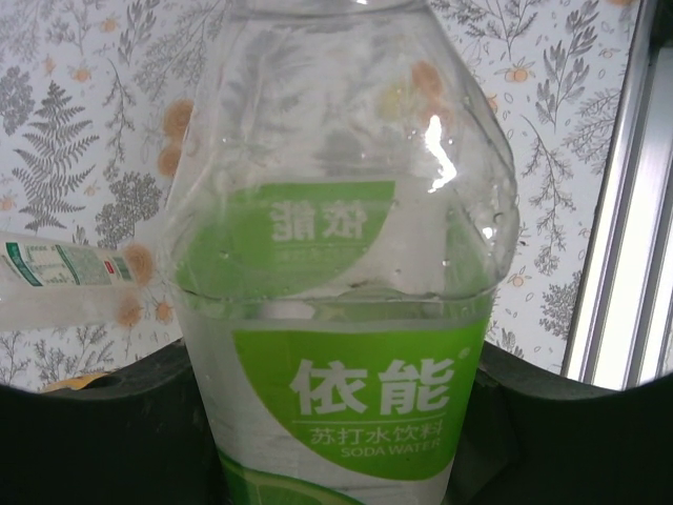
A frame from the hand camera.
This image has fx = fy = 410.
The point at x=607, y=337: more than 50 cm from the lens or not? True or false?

False.

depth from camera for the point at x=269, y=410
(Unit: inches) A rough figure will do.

About 3 in.

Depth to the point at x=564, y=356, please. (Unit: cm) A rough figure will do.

Looks like 31 cm.

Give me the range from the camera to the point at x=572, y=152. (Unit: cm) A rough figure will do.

33 cm, roughly.

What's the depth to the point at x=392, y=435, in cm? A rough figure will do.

Somewhere near 7 cm.

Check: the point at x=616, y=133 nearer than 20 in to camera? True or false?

True.

